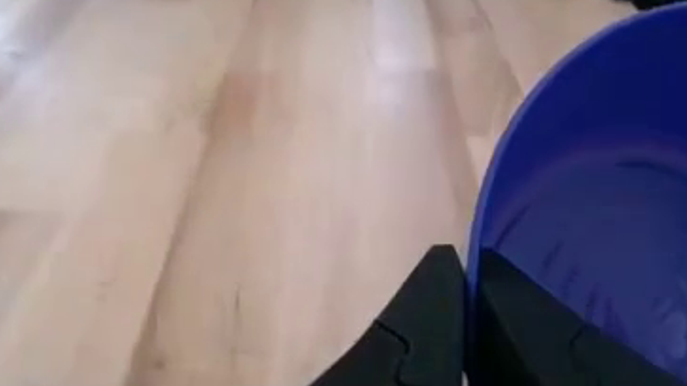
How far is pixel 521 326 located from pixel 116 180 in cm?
25.7

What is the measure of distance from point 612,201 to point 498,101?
0.850ft

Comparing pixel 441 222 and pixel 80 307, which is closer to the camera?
pixel 80 307

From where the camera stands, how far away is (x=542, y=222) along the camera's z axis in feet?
0.44

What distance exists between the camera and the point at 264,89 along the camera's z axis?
37.4 cm

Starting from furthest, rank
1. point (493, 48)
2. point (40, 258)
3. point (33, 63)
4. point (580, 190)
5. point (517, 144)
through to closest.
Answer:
point (493, 48), point (33, 63), point (40, 258), point (580, 190), point (517, 144)

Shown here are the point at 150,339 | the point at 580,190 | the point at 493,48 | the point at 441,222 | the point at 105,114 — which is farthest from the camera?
the point at 493,48

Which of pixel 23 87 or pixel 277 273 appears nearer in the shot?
pixel 277 273

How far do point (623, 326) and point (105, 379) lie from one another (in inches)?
6.60

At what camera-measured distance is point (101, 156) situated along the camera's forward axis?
31.1 cm

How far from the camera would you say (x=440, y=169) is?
1.066 ft

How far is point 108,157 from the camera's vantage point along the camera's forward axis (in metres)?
0.31

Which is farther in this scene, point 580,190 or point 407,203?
point 407,203

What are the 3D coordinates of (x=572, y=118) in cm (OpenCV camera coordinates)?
(5.0, -1.6, 12.7)

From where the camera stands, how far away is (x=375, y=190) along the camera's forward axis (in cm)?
30.6

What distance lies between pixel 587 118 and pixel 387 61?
0.977 ft

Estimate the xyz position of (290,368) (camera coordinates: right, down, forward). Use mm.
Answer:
(-18, 62, 223)

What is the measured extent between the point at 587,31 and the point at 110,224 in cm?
40.0

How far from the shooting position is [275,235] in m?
0.28

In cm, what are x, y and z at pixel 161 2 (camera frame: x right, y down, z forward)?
(-13.2, -14.0, 46.1)

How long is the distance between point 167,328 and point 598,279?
16.0 centimetres

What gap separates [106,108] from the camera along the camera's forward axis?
0.34 m

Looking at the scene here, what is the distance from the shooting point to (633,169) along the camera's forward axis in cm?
13.8
